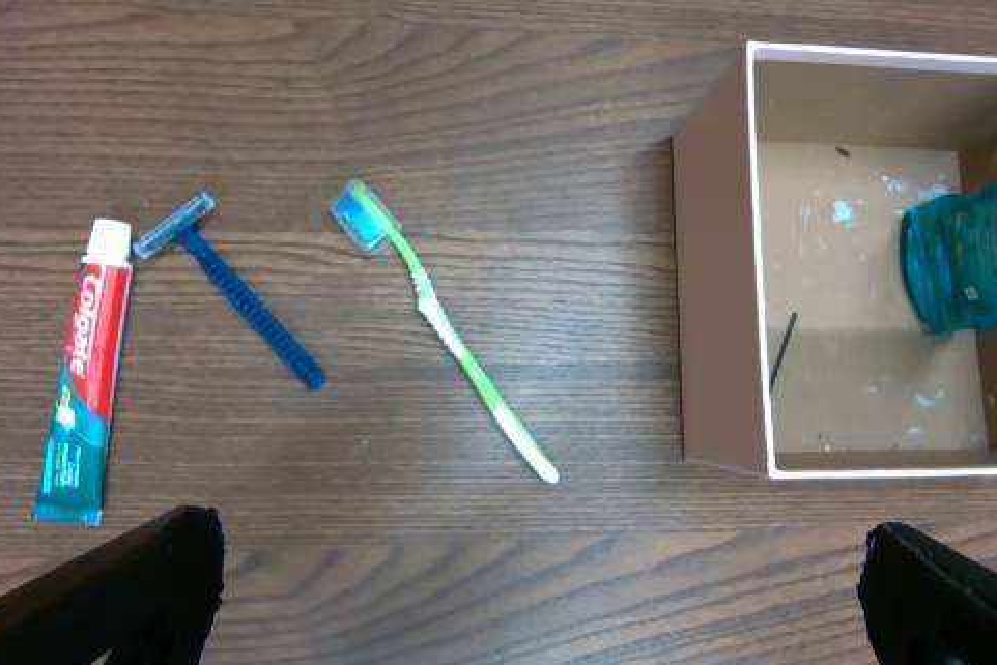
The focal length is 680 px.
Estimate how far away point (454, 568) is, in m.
0.34
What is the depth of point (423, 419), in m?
0.35
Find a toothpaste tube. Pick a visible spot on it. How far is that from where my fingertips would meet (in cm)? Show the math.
Where the fingertips would meet: at (532, 546), depth ≈ 9.5 cm
Toothpaste tube: at (69, 500), depth ≈ 31.3 cm
Forward = object depth - fingertip depth = 31.3 - 9.5 = 21.8 cm
Right of the fingertips ≈ -21.9 cm
Down from the fingertips ≈ 5.6 cm
Total distance = sqrt(forward^2 + right^2 + down^2) = sqrt(21.8^2 + (-21.9)^2 + 5.6^2) = 31.4 cm
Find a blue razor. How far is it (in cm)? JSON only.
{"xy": [175, 226], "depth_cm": 33.2}
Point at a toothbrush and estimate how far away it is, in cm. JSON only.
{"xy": [363, 216], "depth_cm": 34.9}
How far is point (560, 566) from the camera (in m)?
0.35
